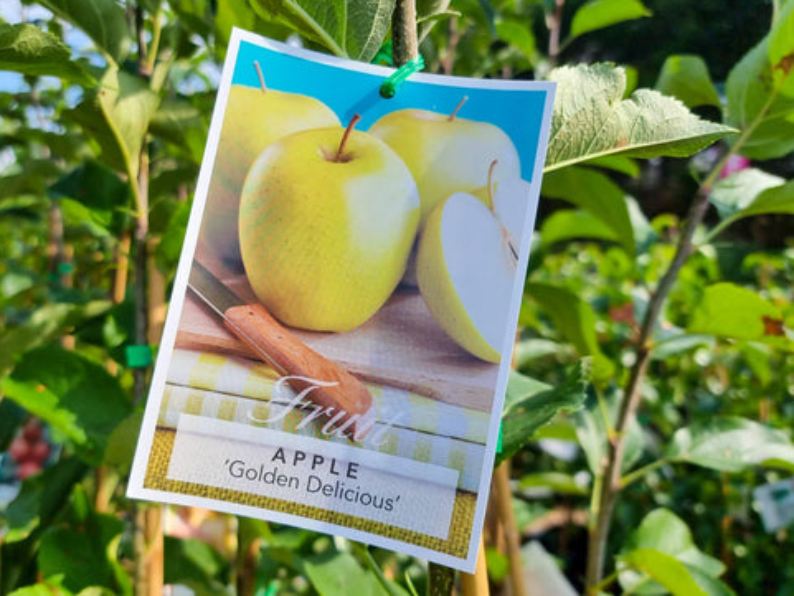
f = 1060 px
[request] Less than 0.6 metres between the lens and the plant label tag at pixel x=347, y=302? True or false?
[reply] true
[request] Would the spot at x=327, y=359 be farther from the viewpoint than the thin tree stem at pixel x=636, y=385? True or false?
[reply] false
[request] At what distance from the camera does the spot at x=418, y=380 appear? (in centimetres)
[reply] 31.0 centimetres from the camera.
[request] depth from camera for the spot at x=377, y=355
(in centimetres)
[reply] 31.4 centimetres from the camera.
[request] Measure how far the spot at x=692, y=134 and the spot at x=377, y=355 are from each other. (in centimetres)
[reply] ~12.0 centimetres
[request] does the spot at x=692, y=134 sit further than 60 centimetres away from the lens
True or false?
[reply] false
